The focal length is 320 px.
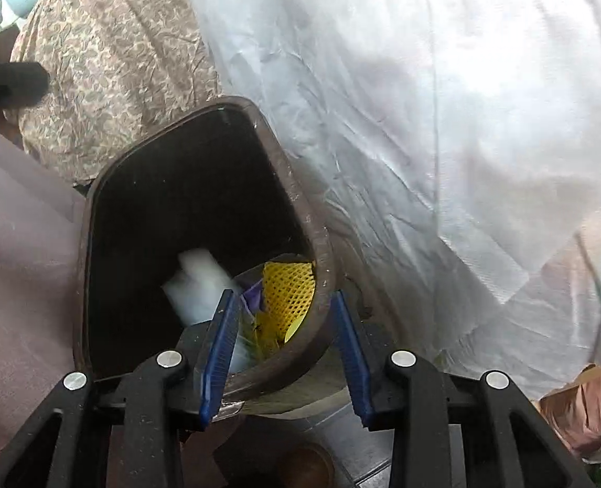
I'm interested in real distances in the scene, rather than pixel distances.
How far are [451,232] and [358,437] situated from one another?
1.926ft

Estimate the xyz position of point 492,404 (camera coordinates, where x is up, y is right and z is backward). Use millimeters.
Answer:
(-40, 46, -61)

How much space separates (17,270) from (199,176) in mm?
249

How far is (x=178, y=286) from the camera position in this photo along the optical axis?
1.424ft

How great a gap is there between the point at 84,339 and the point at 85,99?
2.219 ft

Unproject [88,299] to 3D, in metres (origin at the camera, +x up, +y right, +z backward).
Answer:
(-0.052, -0.180, -0.231)

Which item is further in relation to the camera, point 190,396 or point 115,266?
point 115,266

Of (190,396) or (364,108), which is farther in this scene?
(364,108)

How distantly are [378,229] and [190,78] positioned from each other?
2.220 feet

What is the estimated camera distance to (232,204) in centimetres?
43.0

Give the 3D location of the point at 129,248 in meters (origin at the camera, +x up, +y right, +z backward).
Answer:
(-0.008, -0.198, -0.339)

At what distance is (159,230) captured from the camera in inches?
15.93

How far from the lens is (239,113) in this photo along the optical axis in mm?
299

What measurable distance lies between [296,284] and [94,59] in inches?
26.70

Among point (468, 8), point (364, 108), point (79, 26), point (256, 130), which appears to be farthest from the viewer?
point (79, 26)

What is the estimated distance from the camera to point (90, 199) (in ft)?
0.969

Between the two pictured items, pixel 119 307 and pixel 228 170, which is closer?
pixel 119 307

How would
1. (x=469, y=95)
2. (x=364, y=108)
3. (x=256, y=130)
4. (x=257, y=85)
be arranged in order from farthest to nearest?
(x=257, y=85) > (x=256, y=130) > (x=364, y=108) > (x=469, y=95)

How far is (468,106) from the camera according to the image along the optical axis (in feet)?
0.392

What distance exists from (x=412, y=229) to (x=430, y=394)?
17.3cm

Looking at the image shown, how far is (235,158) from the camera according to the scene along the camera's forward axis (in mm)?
370

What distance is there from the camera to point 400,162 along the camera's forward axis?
19.2 cm

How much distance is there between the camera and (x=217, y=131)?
1.122 feet
